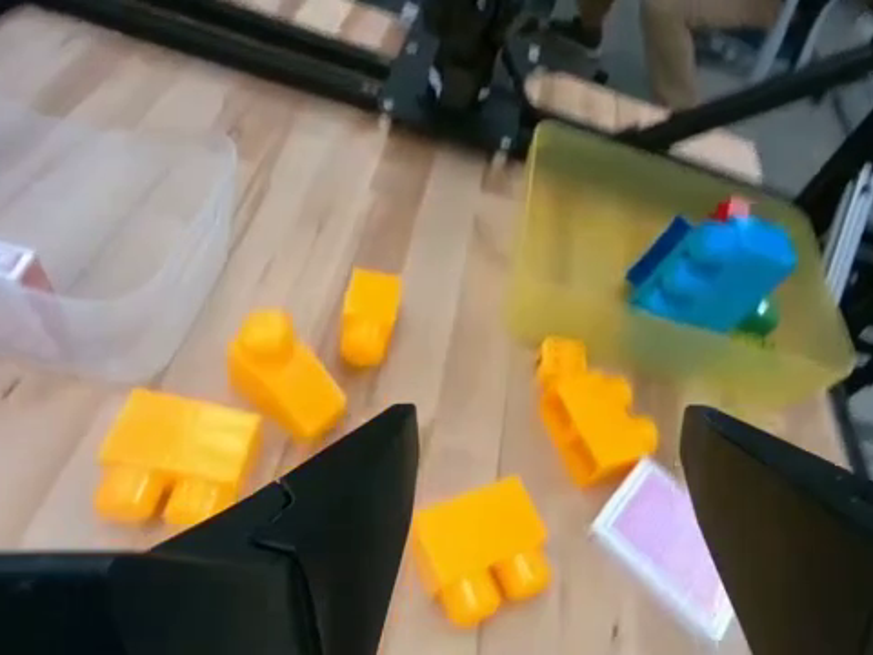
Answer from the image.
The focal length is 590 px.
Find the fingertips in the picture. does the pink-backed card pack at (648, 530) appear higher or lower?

lower

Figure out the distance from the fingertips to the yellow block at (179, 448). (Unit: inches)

9.5in

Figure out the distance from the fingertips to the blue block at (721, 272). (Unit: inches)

11.4in

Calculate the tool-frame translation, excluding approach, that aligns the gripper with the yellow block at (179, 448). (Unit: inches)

left 6.5in; down 3.6in

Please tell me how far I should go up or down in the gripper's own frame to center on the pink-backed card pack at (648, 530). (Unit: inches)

down 6.7in

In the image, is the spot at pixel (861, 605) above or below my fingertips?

below

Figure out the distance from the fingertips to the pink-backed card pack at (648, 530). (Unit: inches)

10.4in

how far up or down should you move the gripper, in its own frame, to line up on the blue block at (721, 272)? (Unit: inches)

down 1.3in

